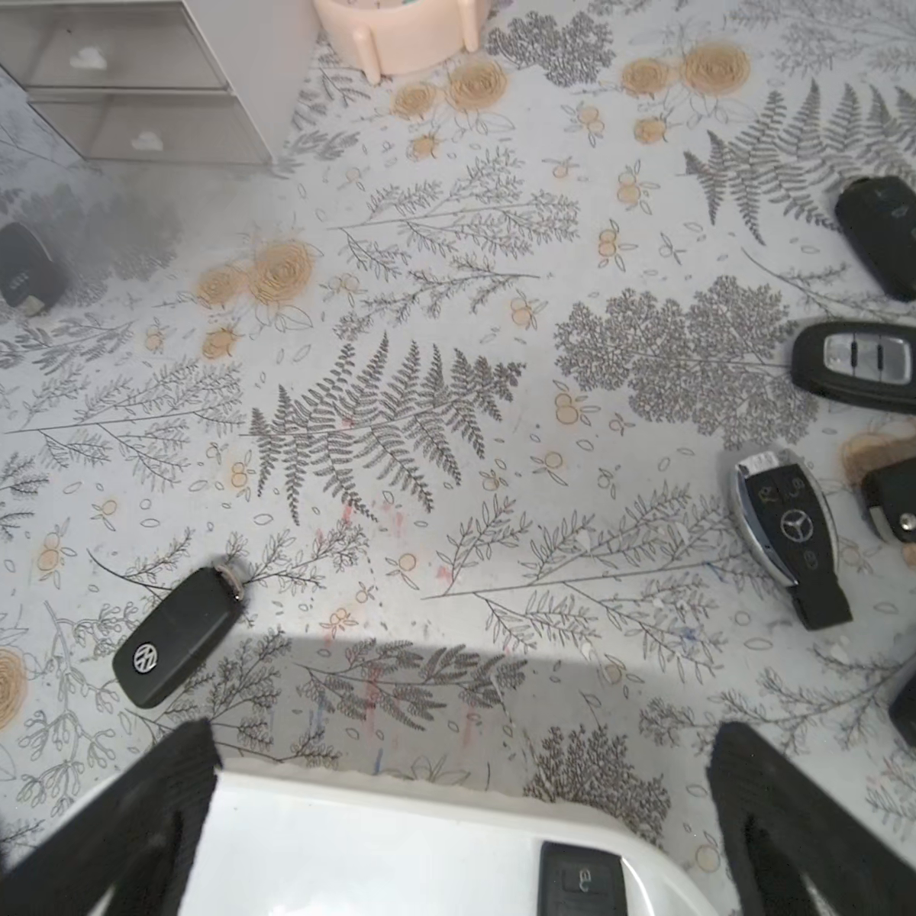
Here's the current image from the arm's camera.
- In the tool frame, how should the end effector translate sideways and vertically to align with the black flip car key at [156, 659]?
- Left: 5.8 inches, down: 4.1 inches.
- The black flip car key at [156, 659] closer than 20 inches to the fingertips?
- Yes.
